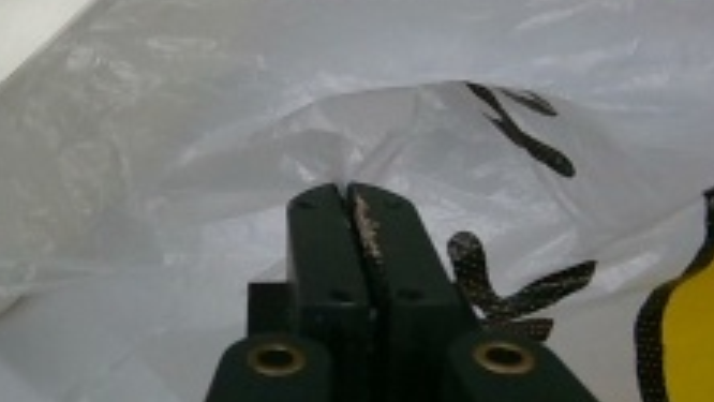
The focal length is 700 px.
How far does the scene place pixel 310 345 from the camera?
0.070 m

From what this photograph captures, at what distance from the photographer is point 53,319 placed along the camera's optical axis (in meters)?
0.272

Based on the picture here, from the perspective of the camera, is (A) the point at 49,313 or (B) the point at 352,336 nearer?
(B) the point at 352,336

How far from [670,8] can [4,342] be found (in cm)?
29.0

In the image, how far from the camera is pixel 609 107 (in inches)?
10.44

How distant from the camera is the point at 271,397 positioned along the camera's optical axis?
63 mm

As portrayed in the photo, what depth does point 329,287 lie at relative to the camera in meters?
0.080

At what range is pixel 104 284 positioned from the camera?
0.277m

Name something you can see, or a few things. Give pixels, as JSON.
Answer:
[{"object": "clear plastic bag", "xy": [268, 104]}]

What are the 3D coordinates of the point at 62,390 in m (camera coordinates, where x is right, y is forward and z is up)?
(-0.111, 0.255, -0.072)

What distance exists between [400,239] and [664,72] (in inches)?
8.40

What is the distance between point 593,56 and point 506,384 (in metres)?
0.232

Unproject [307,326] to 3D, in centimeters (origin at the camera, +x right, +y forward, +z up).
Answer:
(-0.6, 7.6, -1.4)

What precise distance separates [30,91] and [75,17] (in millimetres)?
30

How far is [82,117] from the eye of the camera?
0.247m

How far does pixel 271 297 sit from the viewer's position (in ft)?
0.292
